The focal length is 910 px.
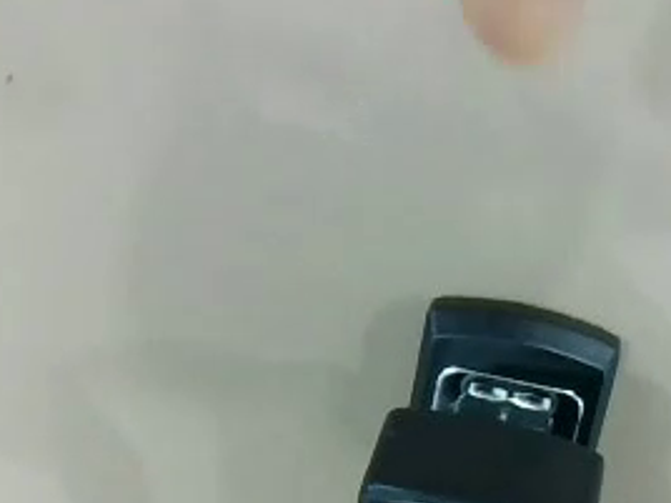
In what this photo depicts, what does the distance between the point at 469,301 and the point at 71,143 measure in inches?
3.11

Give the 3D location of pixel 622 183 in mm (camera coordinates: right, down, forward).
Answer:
(46, -12, 142)

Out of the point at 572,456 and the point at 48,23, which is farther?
the point at 48,23

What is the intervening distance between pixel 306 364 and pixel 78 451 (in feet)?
0.172

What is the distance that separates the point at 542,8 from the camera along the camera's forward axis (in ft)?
0.464

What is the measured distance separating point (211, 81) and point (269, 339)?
0.153 ft

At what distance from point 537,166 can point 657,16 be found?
0.032 m

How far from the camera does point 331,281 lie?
6.15 inches

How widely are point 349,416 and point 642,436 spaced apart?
2.02 inches

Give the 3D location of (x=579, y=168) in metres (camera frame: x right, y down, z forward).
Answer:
(0.039, -0.014, 0.143)

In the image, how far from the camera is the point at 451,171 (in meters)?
0.148

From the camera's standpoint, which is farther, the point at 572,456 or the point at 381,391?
the point at 381,391

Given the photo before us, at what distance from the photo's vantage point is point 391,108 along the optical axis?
5.89 inches

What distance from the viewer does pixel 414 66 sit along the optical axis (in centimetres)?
14.8

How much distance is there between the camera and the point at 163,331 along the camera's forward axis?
16.5cm

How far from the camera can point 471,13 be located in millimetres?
144

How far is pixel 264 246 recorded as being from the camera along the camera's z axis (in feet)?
0.520

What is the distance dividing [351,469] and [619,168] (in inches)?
2.77

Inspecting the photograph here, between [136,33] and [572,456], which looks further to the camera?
[136,33]

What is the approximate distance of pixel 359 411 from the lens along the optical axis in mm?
158

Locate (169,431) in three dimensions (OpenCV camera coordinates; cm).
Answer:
(-3.2, 3.3, 16.8)
